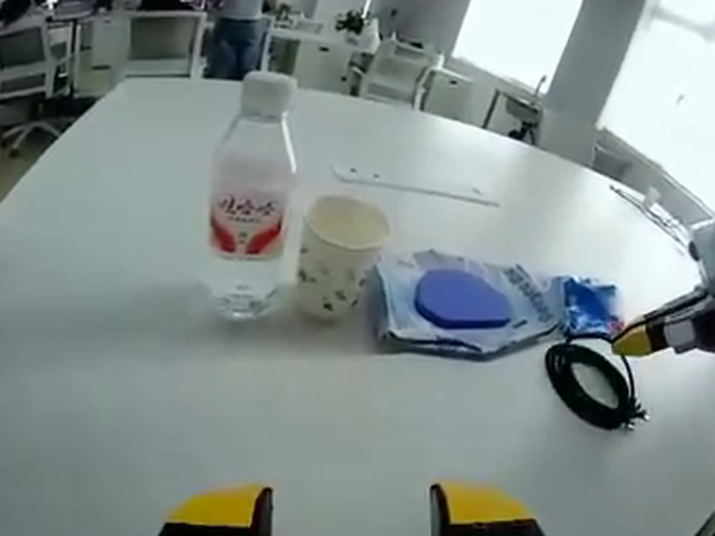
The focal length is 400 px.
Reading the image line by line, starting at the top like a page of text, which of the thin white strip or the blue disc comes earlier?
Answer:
The thin white strip
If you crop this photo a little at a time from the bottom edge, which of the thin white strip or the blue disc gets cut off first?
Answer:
The blue disc
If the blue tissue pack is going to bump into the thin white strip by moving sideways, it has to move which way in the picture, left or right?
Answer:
Left
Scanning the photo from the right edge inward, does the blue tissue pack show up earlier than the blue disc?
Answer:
Yes
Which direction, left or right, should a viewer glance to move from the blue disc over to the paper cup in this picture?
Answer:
Left
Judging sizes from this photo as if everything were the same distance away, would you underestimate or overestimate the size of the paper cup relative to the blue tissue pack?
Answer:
Overestimate
